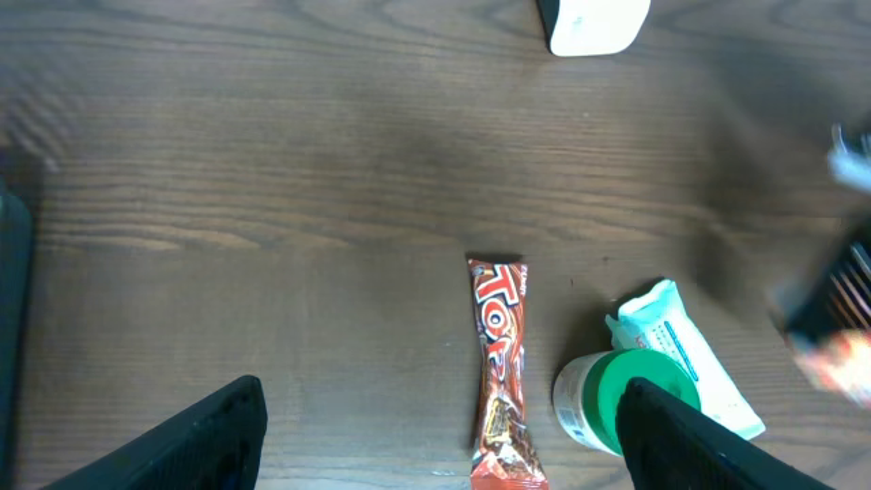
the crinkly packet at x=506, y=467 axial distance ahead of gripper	5.0 inches
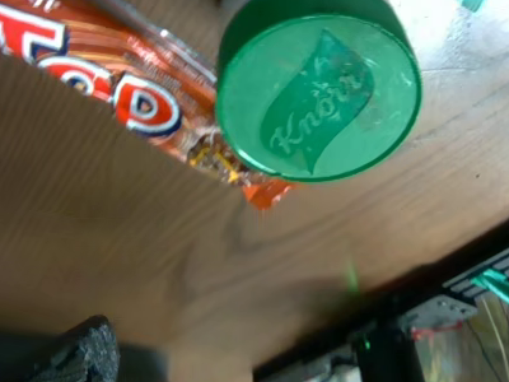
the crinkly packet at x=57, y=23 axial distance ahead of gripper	3.9 inches
